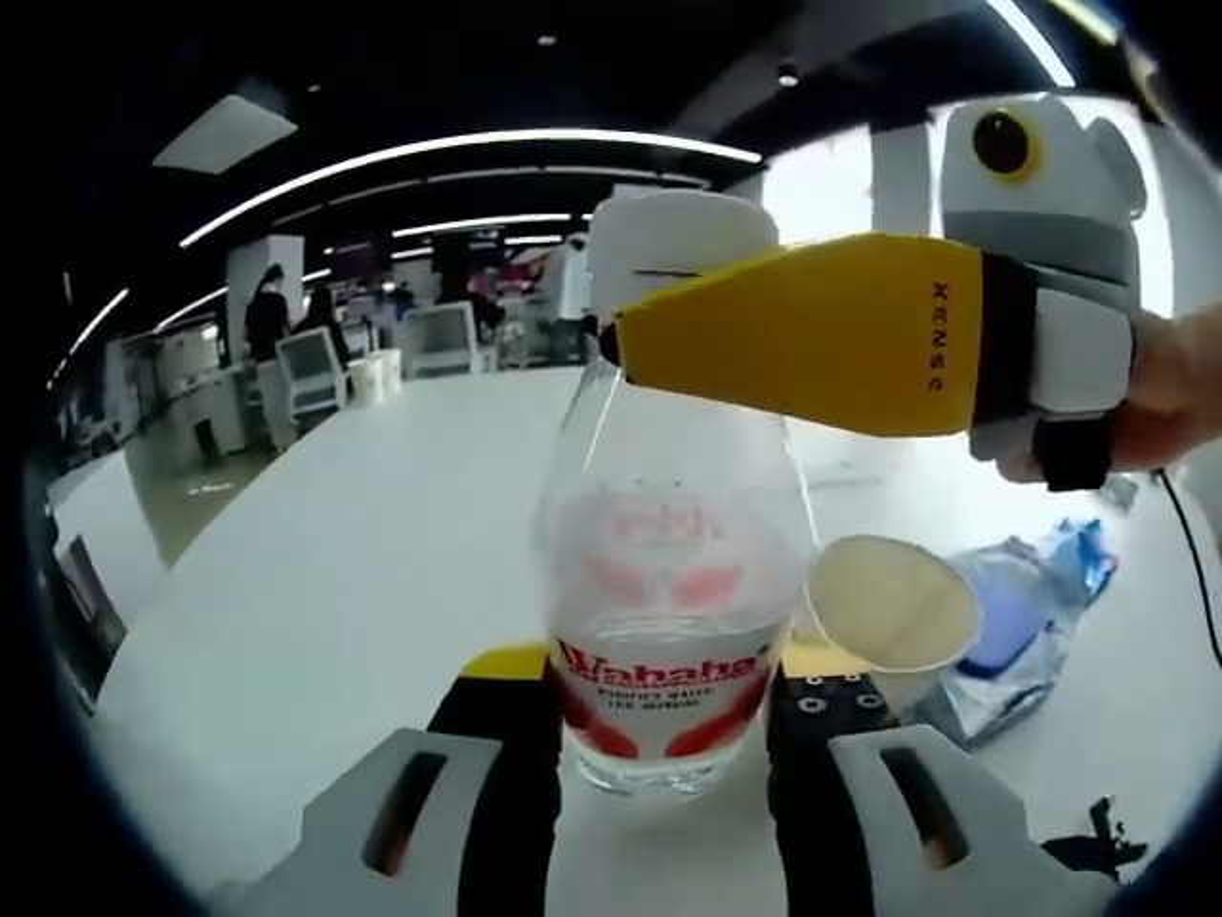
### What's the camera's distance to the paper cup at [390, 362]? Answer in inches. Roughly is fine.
25

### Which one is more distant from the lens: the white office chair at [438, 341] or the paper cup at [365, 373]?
white office chair

